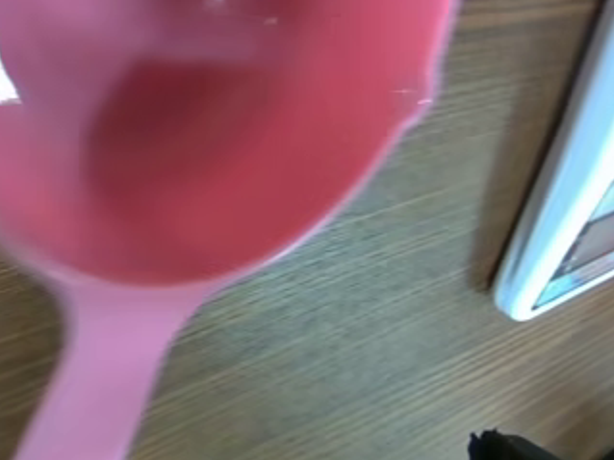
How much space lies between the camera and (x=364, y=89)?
101 millimetres

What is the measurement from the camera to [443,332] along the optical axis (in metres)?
0.227

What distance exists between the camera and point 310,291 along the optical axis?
165 mm

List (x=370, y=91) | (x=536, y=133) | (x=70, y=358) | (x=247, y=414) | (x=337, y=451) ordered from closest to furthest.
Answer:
(x=70, y=358), (x=370, y=91), (x=247, y=414), (x=536, y=133), (x=337, y=451)

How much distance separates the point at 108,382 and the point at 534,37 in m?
0.142

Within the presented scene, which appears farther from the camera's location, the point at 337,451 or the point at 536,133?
the point at 337,451

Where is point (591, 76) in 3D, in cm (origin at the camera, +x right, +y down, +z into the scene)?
(7.7, -4.2, 18.6)

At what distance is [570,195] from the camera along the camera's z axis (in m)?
0.197

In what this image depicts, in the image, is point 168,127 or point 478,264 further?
point 478,264

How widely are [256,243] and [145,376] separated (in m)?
0.026

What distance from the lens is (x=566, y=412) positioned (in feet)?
1.258

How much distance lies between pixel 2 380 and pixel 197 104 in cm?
6.5

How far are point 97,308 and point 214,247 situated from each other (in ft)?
0.069

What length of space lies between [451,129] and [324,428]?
0.336 ft

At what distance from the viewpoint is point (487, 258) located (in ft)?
0.723

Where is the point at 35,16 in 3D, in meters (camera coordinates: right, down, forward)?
(-0.039, -0.031, 0.085)

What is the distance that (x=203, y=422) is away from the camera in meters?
0.162

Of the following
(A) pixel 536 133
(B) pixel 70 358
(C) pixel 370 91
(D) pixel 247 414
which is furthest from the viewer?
(A) pixel 536 133

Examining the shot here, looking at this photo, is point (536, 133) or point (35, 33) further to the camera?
point (536, 133)

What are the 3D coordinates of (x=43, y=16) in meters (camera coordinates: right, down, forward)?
(-0.038, -0.031, 0.086)

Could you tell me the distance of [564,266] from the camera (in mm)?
216

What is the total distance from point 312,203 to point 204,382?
7.5cm

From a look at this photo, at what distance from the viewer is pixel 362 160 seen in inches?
3.93
